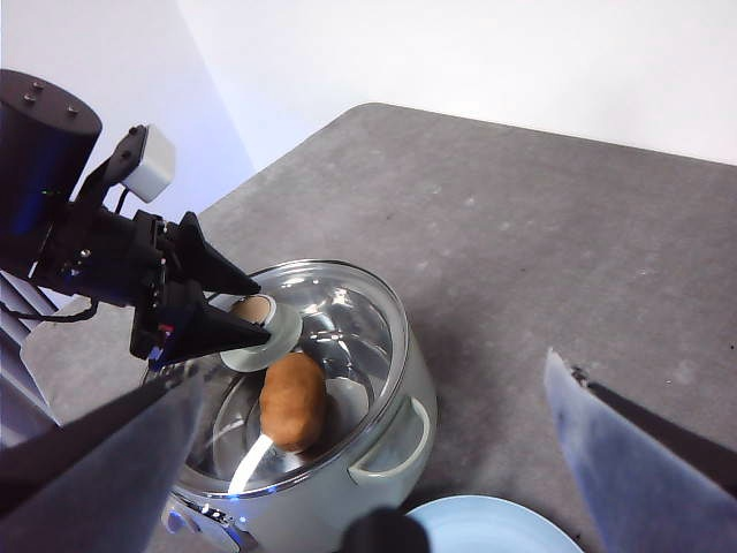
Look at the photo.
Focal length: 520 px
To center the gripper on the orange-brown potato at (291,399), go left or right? left
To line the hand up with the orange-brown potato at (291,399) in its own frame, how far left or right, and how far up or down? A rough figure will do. It's 7 cm to the left and 19 cm down in the gripper's frame.
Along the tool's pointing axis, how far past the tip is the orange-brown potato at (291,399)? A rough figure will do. Something like 26 cm.
